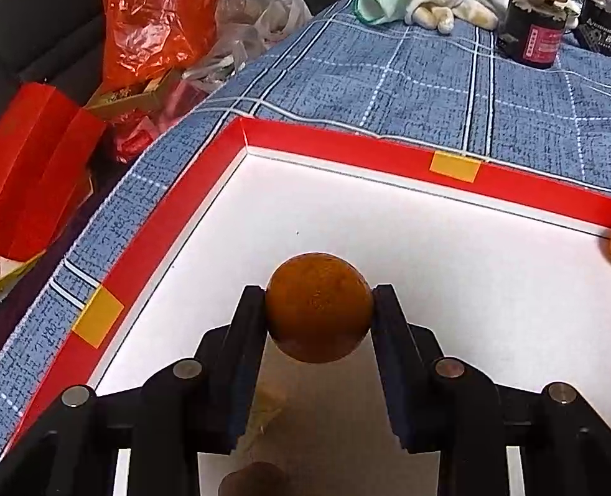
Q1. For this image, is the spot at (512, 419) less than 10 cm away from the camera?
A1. yep

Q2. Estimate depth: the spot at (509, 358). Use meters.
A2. 0.143 m

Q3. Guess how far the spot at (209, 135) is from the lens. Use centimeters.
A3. 23.2 cm

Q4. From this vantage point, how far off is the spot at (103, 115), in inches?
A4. 25.1 in

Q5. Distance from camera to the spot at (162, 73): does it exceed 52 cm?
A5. yep

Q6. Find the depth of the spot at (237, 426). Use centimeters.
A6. 7.6 cm

